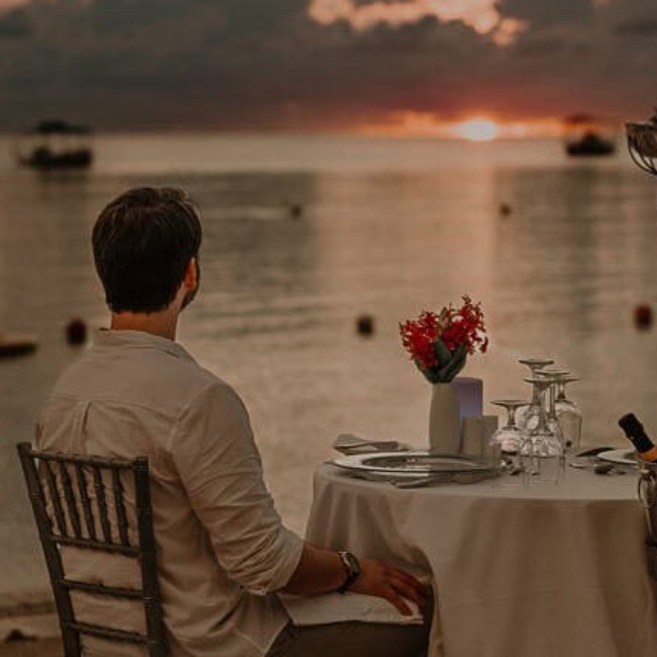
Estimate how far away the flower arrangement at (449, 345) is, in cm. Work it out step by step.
Opposite edges: (406, 352), (484, 312)
True size ≈ 19.6 cm
Apparent size = √((484 − 406)² + (352 − 312)²) = 88 px
Focal length ≈ 1930 px
Depth = focal length × true size ÷ apparent size = 1930 × 19.6 ÷ 88 = 429.9 cm
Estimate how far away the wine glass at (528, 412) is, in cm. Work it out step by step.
Opposite edges: (525, 356), (526, 430)
True size ≈ 16.0 cm
Apparent size = √((526 − 525)² + (430 − 356)²) = 74 px
Depth = focal length × true size ÷ apparent size = 1930 × 16.0 ÷ 74 = 417.3 cm
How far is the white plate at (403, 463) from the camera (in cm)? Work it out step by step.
Opposite edges: (332, 465), (492, 465)
True size ≈ 35.0 cm
Apparent size = 492 − 332 = 160 px
Depth = focal length × true size ÷ apparent size = 1930 × 35.0 ÷ 160 = 422.2 cm
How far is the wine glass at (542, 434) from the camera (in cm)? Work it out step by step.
Opposite edges: (542, 372), (542, 481)
True size ≈ 23.5 cm
Apparent size = 481 − 372 = 109 px
Depth = focal length × true size ÷ apparent size = 1930 × 23.5 ÷ 109 = 416.1 cm
